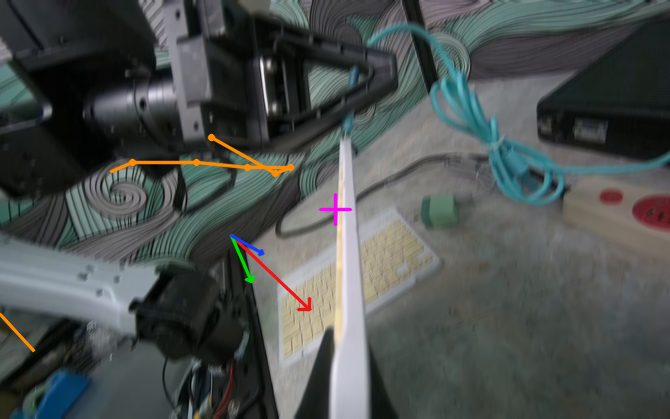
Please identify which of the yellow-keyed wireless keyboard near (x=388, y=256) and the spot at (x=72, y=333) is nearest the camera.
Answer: the yellow-keyed wireless keyboard near (x=388, y=256)
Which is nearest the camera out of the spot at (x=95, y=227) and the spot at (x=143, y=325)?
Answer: the spot at (x=143, y=325)
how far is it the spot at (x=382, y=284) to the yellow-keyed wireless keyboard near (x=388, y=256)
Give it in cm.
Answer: roughly 4.4 cm
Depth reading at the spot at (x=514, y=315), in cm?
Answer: roughly 22.6 cm
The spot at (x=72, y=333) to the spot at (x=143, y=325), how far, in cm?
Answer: roughly 77.2 cm
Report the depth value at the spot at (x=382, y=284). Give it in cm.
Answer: roughly 31.6 cm
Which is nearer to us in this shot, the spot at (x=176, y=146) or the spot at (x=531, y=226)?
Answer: the spot at (x=176, y=146)
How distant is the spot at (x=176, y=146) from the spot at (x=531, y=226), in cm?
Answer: roughly 36.3 cm
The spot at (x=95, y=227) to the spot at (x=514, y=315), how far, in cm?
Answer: roughly 71.3 cm
